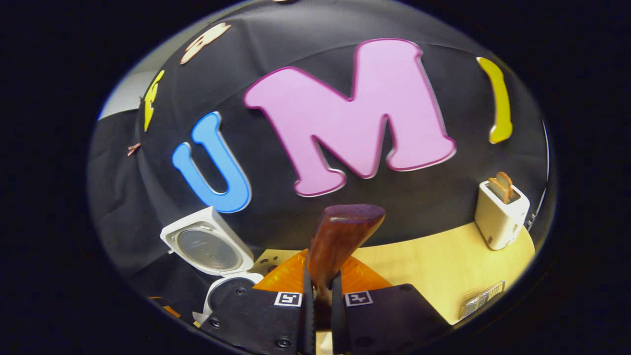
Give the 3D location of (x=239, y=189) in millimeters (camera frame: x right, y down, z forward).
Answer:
(-201, 23, 377)

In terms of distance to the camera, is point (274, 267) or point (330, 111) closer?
point (330, 111)

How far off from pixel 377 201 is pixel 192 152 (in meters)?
0.520

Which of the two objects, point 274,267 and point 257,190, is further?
point 274,267

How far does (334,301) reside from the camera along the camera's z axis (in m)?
0.061

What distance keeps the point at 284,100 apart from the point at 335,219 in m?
0.259

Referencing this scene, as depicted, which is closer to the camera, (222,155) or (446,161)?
(446,161)

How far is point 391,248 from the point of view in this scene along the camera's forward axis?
0.461 meters

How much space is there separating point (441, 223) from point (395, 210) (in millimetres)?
205

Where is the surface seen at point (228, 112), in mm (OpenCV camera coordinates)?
(-188, -170, 272)

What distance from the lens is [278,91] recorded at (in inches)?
9.12

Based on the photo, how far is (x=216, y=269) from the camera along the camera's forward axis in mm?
347

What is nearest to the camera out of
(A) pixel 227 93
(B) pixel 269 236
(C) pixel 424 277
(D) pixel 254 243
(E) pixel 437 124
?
(E) pixel 437 124

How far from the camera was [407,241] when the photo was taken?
0.453 m

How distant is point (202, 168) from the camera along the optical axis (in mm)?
369

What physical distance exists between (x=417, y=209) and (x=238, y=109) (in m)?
0.500

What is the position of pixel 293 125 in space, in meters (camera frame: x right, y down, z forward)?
(-0.041, -0.114, 0.264)

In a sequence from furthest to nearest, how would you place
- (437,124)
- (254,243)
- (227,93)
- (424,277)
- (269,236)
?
(254,243), (269,236), (424,277), (227,93), (437,124)

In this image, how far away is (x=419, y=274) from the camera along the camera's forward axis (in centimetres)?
30.3

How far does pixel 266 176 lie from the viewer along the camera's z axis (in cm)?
34.5

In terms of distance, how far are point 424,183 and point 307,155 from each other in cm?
26.7

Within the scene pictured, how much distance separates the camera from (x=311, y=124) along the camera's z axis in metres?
0.259

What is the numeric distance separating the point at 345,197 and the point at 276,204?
17.6 centimetres
